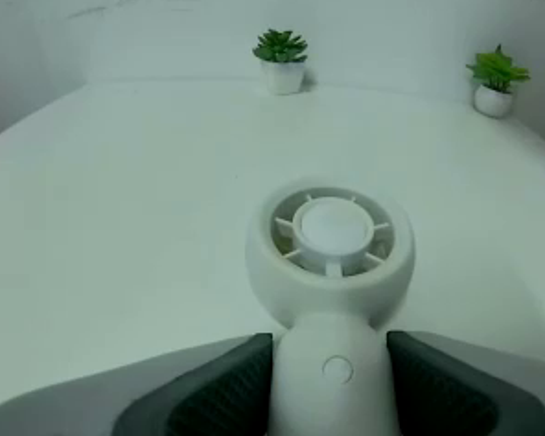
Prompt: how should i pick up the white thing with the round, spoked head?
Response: grip it gently around the narrower part below the head, keeping clear of the openings between the spokes.

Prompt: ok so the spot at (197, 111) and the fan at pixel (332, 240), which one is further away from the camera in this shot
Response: the spot at (197, 111)

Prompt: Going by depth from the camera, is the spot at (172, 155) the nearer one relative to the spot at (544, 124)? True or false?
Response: true

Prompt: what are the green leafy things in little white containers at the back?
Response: they're small potted plants, possibly artificial succulents.

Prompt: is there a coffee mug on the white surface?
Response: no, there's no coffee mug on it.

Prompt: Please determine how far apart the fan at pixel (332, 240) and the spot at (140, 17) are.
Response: 489 mm

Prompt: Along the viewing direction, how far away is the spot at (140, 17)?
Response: 375 mm

